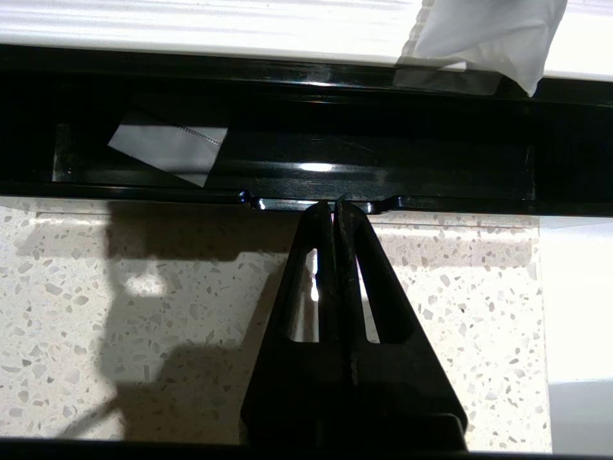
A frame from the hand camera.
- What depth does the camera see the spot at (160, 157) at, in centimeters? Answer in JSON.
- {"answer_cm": 15.9}
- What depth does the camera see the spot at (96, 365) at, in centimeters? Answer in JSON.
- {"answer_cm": 16.3}
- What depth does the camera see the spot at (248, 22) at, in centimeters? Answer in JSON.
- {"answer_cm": 11.3}
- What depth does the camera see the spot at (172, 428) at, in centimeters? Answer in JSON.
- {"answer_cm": 16.3}
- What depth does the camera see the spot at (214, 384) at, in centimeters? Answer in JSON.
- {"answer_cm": 16.7}
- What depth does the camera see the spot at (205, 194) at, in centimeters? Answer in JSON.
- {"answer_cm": 11.8}
